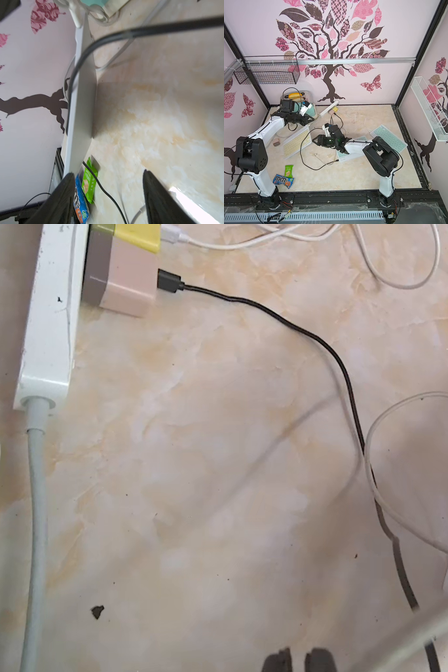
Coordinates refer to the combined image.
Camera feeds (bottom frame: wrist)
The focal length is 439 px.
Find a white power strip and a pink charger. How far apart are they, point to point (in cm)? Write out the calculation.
White power strip: pixel (58, 259), depth ≈ 26.5 cm
Pink charger: pixel (119, 283), depth ≈ 28.7 cm
Offset across the image ≈ 2.9 cm
Depth offset = 28.7 − 26.5 = 2.2 cm
Total distance = √(offset across the image² + depth offset²) = √(2.9² + 2.2²) = 3.6 cm
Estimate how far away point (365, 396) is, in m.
0.348
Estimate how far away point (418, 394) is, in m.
0.365
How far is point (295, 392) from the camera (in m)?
0.328
